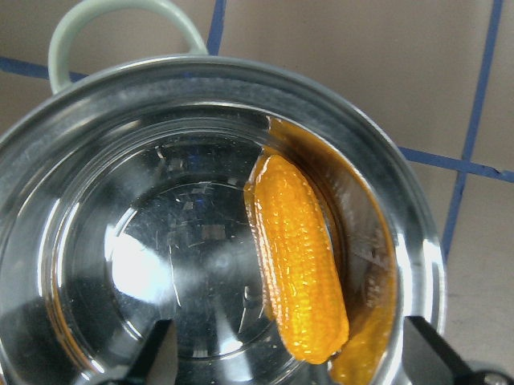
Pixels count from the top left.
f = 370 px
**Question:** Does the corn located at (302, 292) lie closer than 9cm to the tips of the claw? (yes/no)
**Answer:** Yes.

